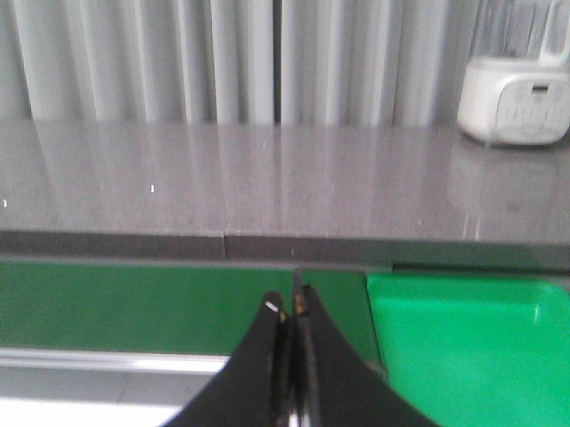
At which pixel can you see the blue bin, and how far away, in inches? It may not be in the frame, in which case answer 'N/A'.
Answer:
N/A
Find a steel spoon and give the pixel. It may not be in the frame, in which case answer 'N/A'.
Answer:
N/A
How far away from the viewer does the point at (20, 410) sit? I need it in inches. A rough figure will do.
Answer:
17 inches
